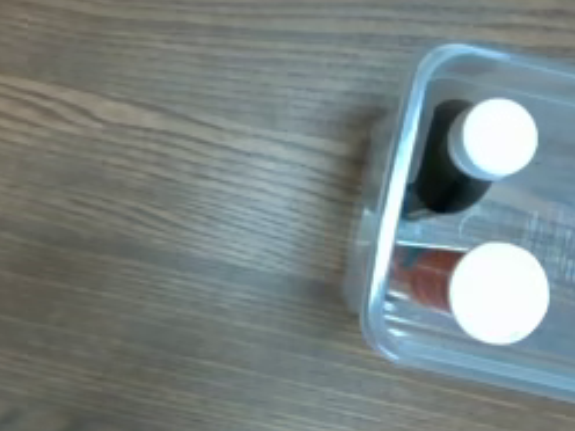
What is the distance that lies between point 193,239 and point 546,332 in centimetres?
19.2

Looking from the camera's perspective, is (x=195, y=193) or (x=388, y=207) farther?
(x=195, y=193)

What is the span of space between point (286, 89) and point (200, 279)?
4.26 inches

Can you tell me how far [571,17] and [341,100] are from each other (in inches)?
5.46

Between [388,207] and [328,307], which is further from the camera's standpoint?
[328,307]

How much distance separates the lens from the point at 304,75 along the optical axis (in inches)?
15.58

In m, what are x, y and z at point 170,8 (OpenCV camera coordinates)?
(-0.062, -0.109, 0.387)

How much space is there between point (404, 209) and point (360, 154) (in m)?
0.042

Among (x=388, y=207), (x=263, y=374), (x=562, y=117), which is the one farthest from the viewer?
(x=263, y=374)

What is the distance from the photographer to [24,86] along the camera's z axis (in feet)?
1.232

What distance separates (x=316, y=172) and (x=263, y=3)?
94 millimetres

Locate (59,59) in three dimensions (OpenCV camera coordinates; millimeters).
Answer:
(-118, -81, 378)

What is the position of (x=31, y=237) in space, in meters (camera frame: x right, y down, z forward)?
(-0.129, 0.011, 0.374)

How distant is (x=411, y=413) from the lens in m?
0.397

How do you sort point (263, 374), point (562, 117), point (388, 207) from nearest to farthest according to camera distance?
point (388, 207), point (562, 117), point (263, 374)

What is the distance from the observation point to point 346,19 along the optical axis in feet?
1.312

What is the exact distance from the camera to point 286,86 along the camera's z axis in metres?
0.394

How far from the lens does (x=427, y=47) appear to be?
1.330ft

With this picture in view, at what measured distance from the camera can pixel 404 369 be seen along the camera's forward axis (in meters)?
0.397

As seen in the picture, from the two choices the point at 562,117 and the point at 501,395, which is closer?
the point at 562,117

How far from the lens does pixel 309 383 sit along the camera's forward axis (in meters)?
0.390

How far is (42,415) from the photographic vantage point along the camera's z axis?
372 mm

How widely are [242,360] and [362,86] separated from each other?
15.6cm
